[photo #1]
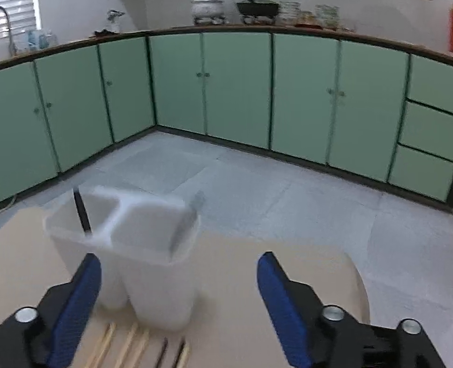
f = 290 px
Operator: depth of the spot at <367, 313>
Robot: About 30.7 cm.
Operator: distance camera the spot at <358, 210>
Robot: Somewhere near 132.2 cm.
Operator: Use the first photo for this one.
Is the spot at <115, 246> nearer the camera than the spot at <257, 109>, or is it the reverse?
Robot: It's the spot at <115, 246>.
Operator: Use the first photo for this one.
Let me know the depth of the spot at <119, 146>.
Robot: Close to 194.8 cm.
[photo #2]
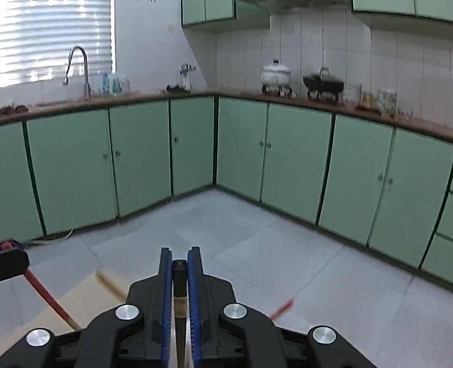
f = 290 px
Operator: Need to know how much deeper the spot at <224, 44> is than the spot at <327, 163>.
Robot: Roughly 99.6 cm farther from the camera.
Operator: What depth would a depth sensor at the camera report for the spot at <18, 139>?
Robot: It's about 118.8 cm away.
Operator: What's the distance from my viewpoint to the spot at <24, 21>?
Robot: Around 137.5 cm.
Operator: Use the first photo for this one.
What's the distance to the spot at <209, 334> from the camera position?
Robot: 27.8 cm or so.
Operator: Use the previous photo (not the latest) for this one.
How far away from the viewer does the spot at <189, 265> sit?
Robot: Its depth is about 24.5 cm.
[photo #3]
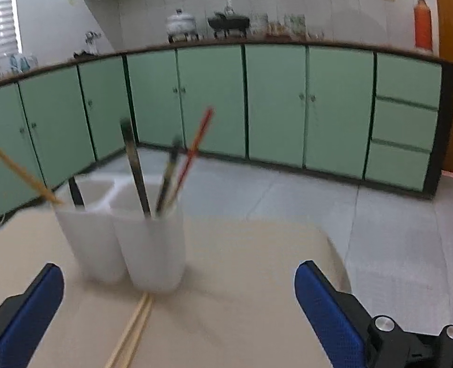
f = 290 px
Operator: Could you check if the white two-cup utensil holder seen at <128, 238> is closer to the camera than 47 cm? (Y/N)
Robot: Y.
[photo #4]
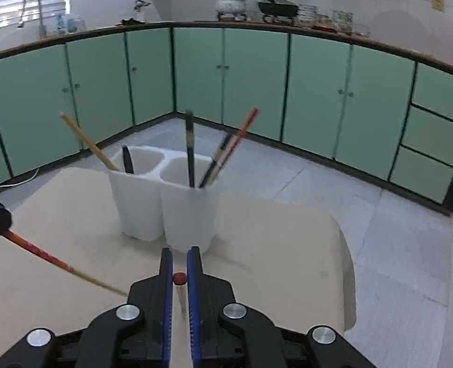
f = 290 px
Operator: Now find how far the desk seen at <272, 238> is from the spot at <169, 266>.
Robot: I'd say 35.3 cm.
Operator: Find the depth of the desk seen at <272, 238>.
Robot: It's 44.1 cm away.
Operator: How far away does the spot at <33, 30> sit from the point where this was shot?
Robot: Roughly 149.8 cm from the viewpoint.
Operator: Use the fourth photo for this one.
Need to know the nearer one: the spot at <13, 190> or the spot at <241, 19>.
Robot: That would be the spot at <13, 190>.
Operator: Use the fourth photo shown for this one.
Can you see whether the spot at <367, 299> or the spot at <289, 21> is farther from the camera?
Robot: Probably the spot at <289, 21>.
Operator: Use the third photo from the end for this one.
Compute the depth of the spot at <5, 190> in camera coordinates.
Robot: It's about 120.4 cm away.
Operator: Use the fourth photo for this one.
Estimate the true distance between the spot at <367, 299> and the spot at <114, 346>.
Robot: Estimated: 109.2 cm.
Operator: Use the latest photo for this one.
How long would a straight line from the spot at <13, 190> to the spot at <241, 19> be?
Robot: Straight line: 193.0 cm.
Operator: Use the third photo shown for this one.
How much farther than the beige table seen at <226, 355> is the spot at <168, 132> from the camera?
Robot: Just about 179.5 cm.
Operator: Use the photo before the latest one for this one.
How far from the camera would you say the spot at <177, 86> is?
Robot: The camera is 183.5 cm from the spot at <177, 86>.
